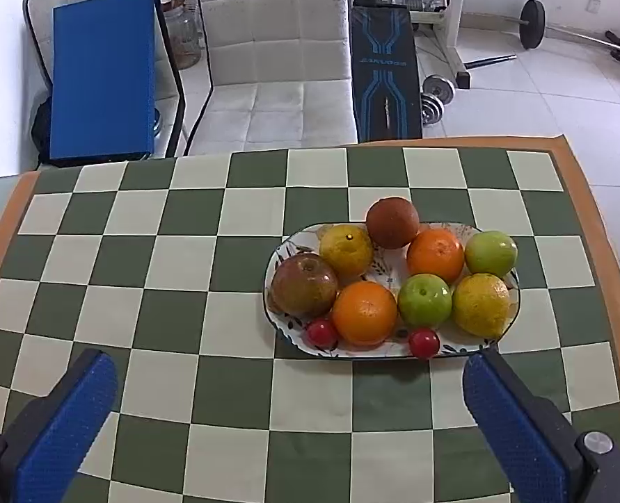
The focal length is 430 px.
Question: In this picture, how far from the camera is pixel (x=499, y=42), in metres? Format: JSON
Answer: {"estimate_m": 2.021}

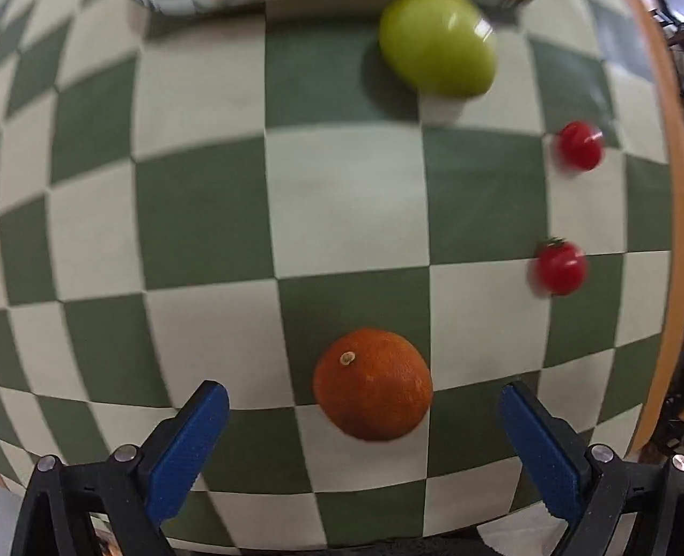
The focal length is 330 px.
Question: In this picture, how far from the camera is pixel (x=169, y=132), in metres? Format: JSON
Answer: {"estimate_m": 0.138}

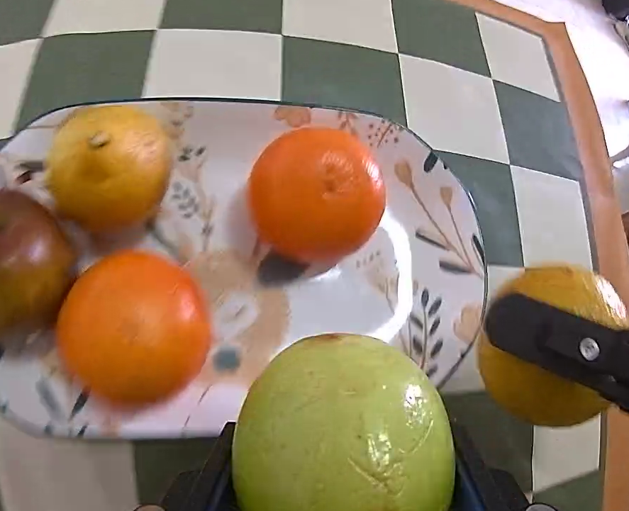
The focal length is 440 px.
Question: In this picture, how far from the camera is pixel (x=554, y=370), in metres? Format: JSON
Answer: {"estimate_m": 0.106}

